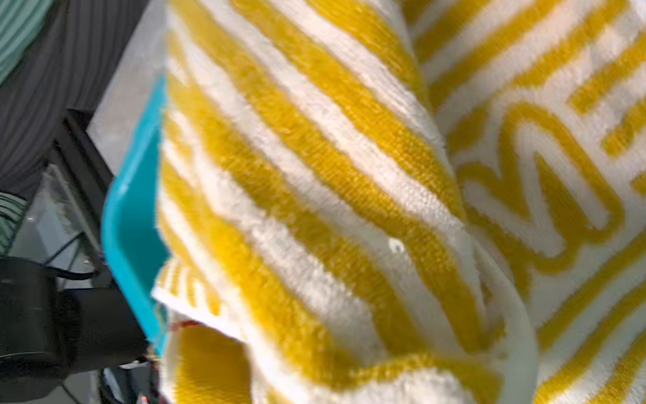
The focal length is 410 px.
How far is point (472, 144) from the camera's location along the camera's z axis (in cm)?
12.5

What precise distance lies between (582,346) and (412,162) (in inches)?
3.47

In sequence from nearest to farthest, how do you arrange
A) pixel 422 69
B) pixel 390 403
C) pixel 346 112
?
pixel 390 403, pixel 346 112, pixel 422 69

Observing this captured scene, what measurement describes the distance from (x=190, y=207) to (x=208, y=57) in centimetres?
4.1

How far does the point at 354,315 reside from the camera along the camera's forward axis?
83mm

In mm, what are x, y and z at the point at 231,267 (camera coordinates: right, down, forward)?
(-19, 14, 100)

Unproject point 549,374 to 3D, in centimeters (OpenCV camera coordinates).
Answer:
(7.5, 5.4, 12.3)

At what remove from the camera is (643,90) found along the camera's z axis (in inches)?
4.39

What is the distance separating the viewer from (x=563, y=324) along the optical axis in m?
0.120

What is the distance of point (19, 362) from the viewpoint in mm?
319

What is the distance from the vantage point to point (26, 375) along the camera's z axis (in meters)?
0.324

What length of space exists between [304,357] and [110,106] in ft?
1.728

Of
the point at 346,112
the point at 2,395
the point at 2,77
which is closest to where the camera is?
the point at 346,112

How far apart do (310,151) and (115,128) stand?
47.4cm

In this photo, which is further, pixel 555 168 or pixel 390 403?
pixel 555 168

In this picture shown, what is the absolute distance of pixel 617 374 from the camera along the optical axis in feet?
0.406

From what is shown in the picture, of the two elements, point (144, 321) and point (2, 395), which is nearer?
point (144, 321)

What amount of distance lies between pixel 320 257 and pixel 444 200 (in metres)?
0.030

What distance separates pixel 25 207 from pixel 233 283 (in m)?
0.649

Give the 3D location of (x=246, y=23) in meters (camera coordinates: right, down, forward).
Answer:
(-0.021, -0.049, 0.131)

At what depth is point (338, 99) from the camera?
0.358 feet

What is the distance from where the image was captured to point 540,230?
120mm

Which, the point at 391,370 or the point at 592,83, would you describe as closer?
the point at 391,370
